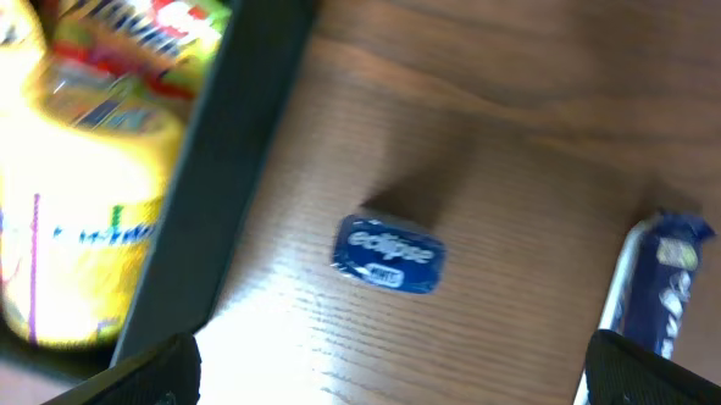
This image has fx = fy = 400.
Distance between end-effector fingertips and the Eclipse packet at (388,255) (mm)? Roughly 50 mm
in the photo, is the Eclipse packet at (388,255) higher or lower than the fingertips Higher
